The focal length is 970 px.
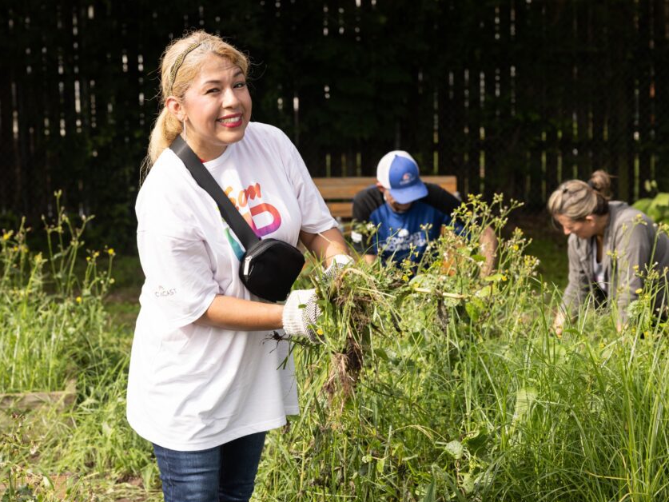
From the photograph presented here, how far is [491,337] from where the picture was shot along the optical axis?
137 inches

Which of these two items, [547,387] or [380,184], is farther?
[380,184]

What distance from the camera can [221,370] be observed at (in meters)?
2.42

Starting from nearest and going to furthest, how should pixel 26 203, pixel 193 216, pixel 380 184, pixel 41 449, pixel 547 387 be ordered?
pixel 193 216, pixel 547 387, pixel 41 449, pixel 380 184, pixel 26 203

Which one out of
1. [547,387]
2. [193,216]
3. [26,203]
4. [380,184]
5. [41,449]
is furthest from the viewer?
[26,203]

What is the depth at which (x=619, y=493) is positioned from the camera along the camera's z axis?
2.61 metres

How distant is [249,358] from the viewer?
8.09 feet

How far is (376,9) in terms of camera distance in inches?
366

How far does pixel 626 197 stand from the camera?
1033 cm

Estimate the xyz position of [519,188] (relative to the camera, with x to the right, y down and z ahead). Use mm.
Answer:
(1909, -649, 10040)

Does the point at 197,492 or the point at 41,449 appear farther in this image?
the point at 41,449

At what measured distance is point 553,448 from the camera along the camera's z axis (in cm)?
281

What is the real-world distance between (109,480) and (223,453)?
1392 mm

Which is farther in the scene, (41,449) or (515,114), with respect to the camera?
(515,114)

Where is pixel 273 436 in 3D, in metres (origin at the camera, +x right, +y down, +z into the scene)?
(-0.22, 0.67, 3.51)

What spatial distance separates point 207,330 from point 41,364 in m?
2.35

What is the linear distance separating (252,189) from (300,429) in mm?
809

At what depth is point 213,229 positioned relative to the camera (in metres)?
2.37

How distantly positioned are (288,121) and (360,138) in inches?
31.0

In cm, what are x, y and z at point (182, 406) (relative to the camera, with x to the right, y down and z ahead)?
(-38, 39, 240)

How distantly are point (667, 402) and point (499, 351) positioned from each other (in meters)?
0.64

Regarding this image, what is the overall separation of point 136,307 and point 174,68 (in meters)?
5.08

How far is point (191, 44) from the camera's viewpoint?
95.6 inches
